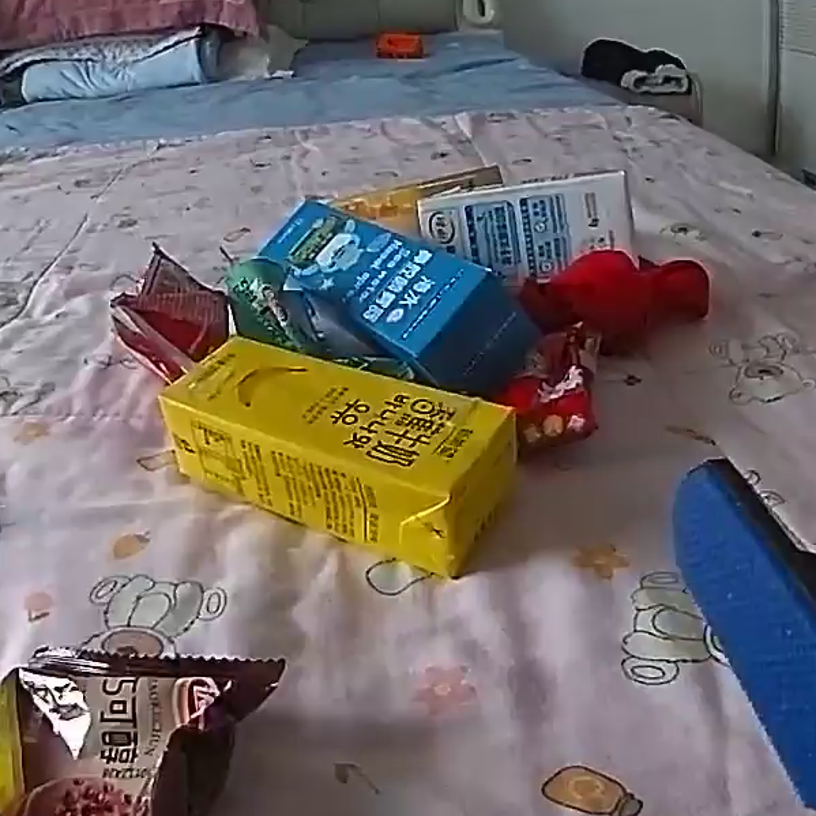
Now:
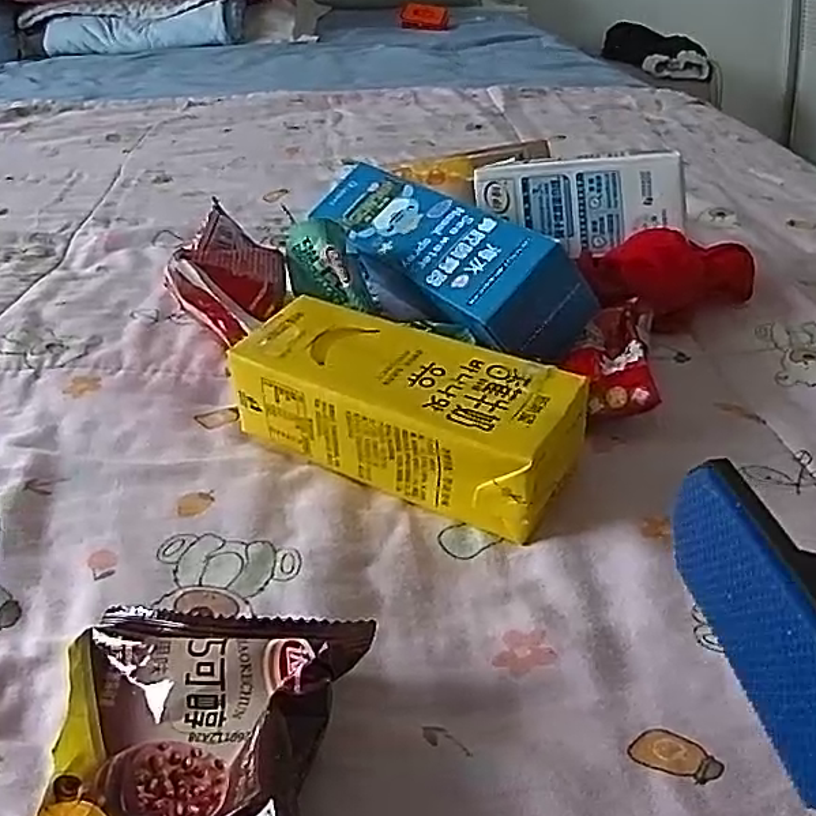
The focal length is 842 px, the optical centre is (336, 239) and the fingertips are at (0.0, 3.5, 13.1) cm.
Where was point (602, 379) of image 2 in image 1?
[538, 408]
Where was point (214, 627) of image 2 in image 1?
[134, 666]
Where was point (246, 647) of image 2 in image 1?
[156, 685]
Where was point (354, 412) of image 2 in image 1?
[279, 451]
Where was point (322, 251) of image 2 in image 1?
[259, 290]
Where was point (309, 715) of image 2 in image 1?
[214, 753]
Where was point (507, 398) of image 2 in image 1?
[429, 432]
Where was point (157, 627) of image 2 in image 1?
[79, 666]
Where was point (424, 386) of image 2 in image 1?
[347, 423]
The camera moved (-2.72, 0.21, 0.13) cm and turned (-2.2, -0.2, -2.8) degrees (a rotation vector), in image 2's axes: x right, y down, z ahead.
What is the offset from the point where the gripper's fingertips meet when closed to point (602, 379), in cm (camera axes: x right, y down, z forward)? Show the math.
In image 1: (538, 408)
Lens distortion: too large to triangulate
Depth by eye ≈ 30.0 cm
Right of the camera ≈ 9.9 cm
Down from the camera ≈ 5.2 cm
Offset = (right, down, depth) - fingertips = (9.9, 5.2, 30.0) - (0.0, 3.5, 13.1) = (9.9, 1.7, 16.9) cm
If I closed now, would that point be between the fingertips? no
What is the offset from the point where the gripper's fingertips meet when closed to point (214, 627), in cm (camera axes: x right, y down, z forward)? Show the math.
In image 1: (134, 666)
Lens distortion: too large to triangulate
Depth by eye ≈ 19.8 cm
Right of the camera ≈ -3.1 cm
Down from the camera ≈ 9.9 cm
Offset = (right, down, depth) - fingertips = (-3.1, 9.9, 19.8) - (0.0, 3.5, 13.1) = (-3.1, 6.4, 6.7) cm
If I closed now, would that point be between the fingertips? no
